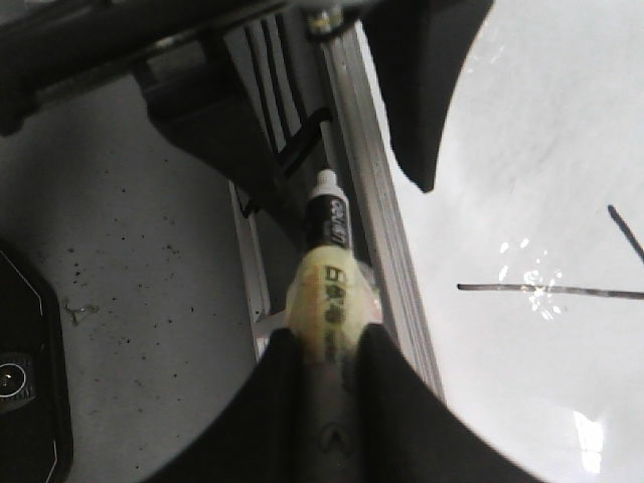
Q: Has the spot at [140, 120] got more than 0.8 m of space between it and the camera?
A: yes
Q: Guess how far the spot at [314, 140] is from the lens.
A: 0.467 m
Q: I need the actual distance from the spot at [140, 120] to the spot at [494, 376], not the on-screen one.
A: 1.069 m
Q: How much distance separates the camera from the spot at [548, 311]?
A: 0.241 m
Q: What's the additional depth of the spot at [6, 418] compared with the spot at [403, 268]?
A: 0.457 m
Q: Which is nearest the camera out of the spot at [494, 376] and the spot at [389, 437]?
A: the spot at [389, 437]
